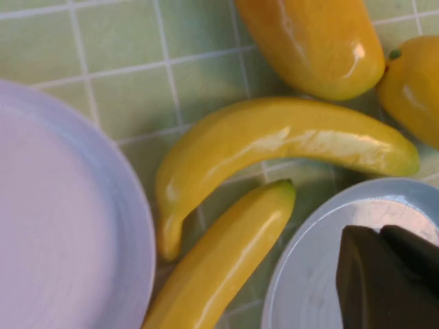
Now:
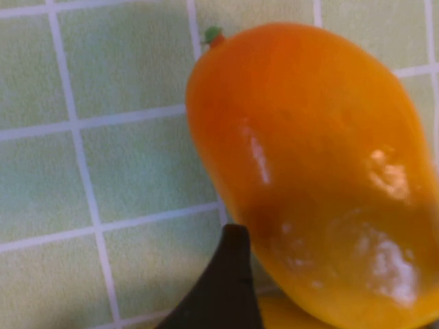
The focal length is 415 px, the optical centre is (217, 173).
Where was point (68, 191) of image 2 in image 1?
[147, 37]
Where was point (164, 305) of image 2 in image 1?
[211, 115]
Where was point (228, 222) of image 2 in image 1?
[245, 61]
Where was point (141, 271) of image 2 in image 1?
[195, 91]
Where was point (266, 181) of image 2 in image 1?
out of view
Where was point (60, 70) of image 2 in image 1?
out of view
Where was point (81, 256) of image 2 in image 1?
[158, 80]
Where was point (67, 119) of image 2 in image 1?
out of view
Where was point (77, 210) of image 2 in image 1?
[153, 49]
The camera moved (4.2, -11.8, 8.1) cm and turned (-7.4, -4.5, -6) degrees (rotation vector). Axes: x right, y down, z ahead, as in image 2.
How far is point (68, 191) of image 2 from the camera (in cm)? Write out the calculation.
Same point in image 1: (147, 37)
Lens distortion: small
With the camera's turn undone = (147, 37) rotated by (7.4, 4.5, 6) degrees = (195, -29)
Parallax in y = -29 - 191 = -220 px
Pixels from centre = -29 - 173 = -202 px
Depth = (focal length * move down - pixels from centre * move ahead) / parallax = (415 * (-11.8) - (-202) * 8.1) / (-220) = (-4897 - (-1636.2)) / (-220) = -3260.8 / (-220) = 14.8 cm
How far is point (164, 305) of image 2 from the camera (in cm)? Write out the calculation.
Same point in image 1: (211, 115)
Lens distortion: small
With the camera's turn undone = (211, 115) rotated by (7.4, 4.5, 6) degrees = (253, 60)
Parallax in y = 60 - 305 = -245 px
Pixels from centre = 60 - 173 = -113 px
Depth = (focal length * move down - pixels from centre * move ahead) / parallax = (415 * (-11.8) - (-113) * 8.1) / (-245) = (-4897 - (-915.3)) / (-245) = -3981.7 / (-245) = 16.3 cm
